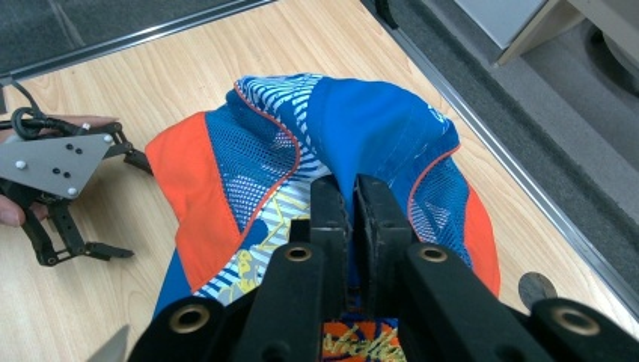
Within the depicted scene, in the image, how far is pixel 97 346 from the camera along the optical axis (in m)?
0.309

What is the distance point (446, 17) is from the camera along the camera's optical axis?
4.685 feet

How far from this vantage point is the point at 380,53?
50.9cm

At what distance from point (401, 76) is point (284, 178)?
16.20 inches

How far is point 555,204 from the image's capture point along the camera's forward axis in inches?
43.19

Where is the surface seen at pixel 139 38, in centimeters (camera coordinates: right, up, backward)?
(-63.0, 49.9, -114.2)

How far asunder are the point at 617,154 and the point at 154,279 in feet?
5.287

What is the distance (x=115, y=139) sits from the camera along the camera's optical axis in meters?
0.337

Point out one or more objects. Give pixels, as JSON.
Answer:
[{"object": "cap", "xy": [362, 136]}]

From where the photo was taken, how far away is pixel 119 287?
33.1 centimetres

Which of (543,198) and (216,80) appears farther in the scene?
(543,198)

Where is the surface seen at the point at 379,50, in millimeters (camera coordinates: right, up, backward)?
(94, 203, -510)

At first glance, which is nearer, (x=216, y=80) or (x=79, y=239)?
(x=79, y=239)

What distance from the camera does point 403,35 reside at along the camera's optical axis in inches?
53.81

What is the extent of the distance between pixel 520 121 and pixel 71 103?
1.391 metres

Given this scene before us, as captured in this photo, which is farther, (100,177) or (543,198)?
(543,198)

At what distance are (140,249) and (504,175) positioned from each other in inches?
18.16

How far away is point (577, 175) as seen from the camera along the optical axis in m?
1.191
